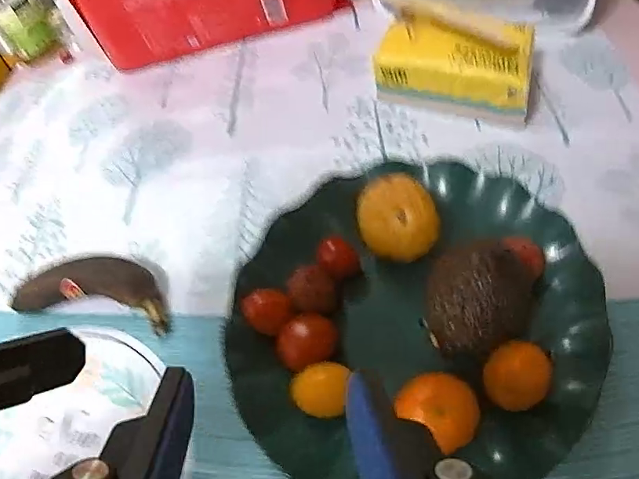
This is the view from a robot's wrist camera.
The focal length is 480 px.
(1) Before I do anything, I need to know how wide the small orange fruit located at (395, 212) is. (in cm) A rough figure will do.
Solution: approximately 5 cm
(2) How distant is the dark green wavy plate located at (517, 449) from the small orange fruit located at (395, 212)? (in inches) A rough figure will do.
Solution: approximately 6 in
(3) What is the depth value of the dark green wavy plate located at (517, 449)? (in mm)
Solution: approximately 217 mm
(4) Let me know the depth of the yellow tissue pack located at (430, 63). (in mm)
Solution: approximately 347 mm
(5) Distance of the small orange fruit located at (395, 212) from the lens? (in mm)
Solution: approximately 281 mm
